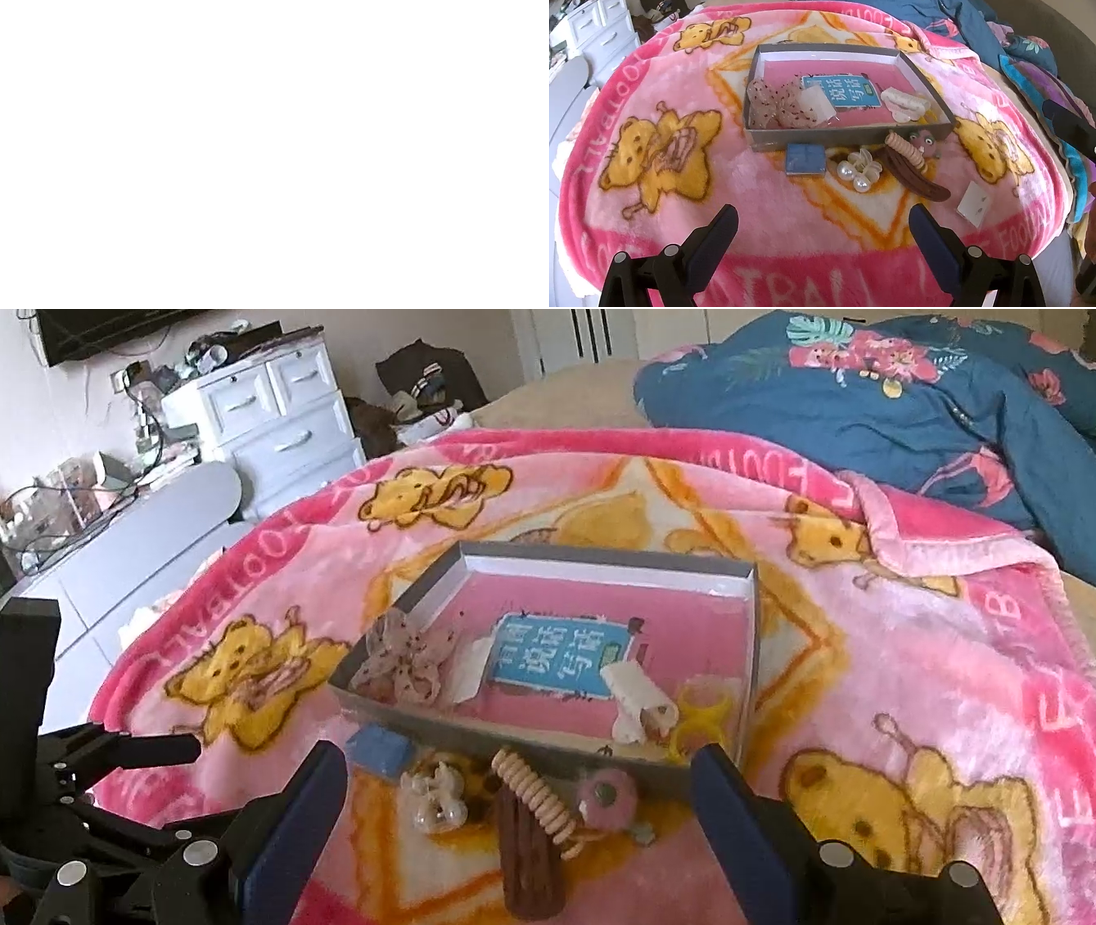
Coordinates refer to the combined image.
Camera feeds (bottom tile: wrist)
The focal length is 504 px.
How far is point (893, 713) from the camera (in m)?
0.28
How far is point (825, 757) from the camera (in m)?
0.28
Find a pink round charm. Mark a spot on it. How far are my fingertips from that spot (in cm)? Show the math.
Where the fingertips would meet: at (523, 757), depth ~ 12.9 cm
Pink round charm: at (604, 795), depth ~ 26.4 cm
Forward = object depth - fingertip depth = 26.4 - 12.9 = 13.5 cm
Right of the fingertips ~ 4.7 cm
Down from the fingertips ~ 6.1 cm
Distance = sqrt(forward**2 + right**2 + down**2) = sqrt(13.5**2 + 4.7**2 + 6.1**2) = 15.5 cm
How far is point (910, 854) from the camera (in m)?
0.20
